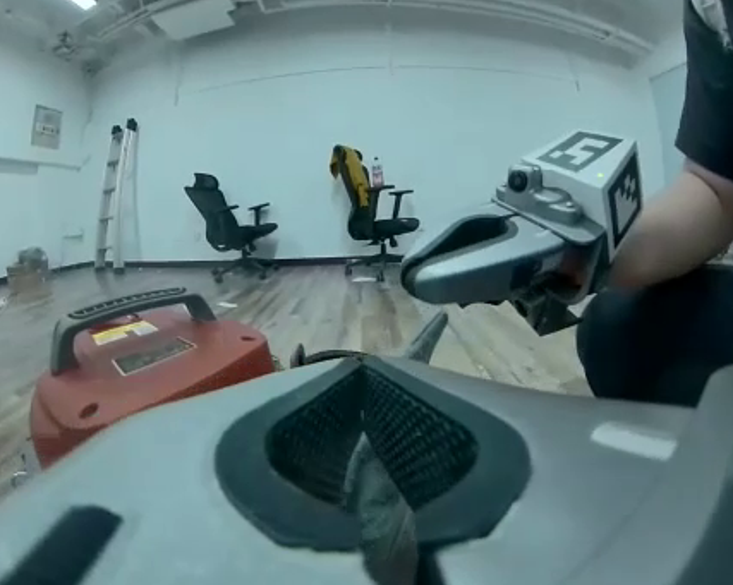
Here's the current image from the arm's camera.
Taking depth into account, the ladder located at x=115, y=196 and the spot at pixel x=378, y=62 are 138.1 inches apart.
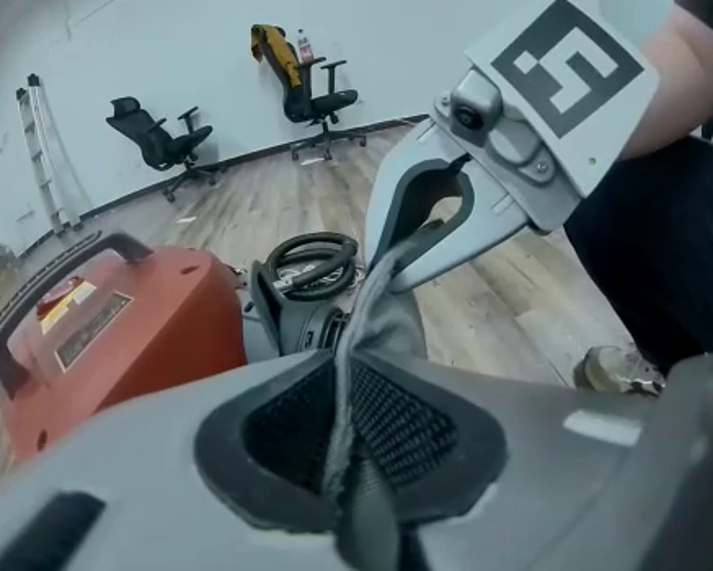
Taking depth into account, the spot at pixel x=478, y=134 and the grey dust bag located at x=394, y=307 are 4.5 inches apart.
